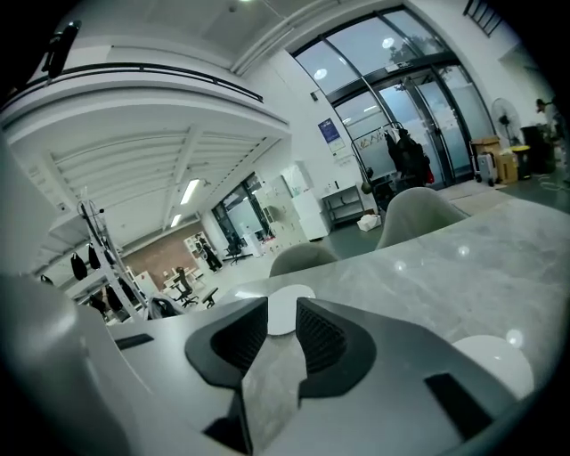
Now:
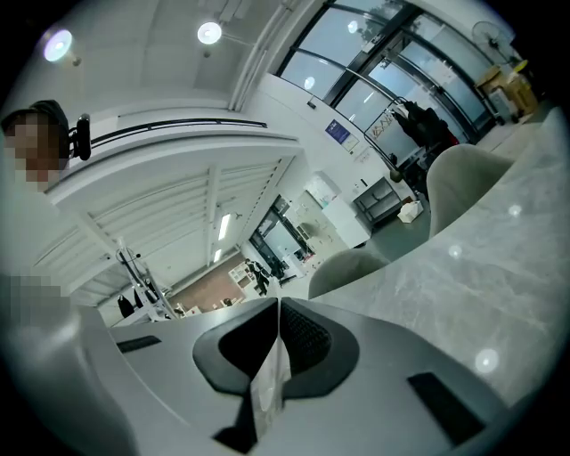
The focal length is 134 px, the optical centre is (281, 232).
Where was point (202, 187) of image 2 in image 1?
[177, 145]
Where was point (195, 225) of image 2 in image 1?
[159, 184]
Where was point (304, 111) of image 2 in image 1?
[304, 100]
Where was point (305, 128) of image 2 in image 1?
[299, 116]
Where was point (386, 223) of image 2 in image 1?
[345, 226]
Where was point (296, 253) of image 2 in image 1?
[256, 233]
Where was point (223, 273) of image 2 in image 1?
[179, 240]
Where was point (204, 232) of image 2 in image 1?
[167, 192]
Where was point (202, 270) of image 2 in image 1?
[157, 233]
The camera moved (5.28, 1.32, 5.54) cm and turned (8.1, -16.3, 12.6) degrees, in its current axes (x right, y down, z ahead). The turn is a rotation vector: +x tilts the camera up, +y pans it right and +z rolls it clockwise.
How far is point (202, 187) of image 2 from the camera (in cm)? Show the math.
Match in image 1: (177, 145)
Lens distortion: too large to triangulate
Estimated depth ≈ 214.7 cm
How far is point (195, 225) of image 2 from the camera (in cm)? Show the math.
Match in image 1: (159, 184)
Lens distortion: too large to triangulate
Estimated depth ≈ 286.8 cm
